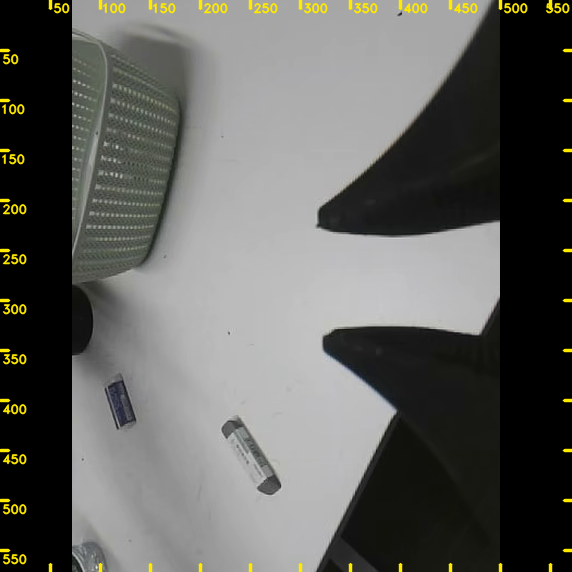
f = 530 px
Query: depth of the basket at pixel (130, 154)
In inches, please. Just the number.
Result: 16.5
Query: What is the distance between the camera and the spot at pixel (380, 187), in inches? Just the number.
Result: 3.6
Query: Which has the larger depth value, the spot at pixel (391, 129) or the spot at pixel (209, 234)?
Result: spot at pixel (209, 234)
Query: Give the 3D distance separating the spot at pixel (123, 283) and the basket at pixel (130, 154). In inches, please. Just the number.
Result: 5.8
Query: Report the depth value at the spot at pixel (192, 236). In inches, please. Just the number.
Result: 18.2
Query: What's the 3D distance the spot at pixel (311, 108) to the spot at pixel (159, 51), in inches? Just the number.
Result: 7.2
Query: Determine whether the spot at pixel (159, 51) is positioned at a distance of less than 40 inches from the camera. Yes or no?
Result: Yes
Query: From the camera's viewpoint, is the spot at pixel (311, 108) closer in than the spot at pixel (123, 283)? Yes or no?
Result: Yes
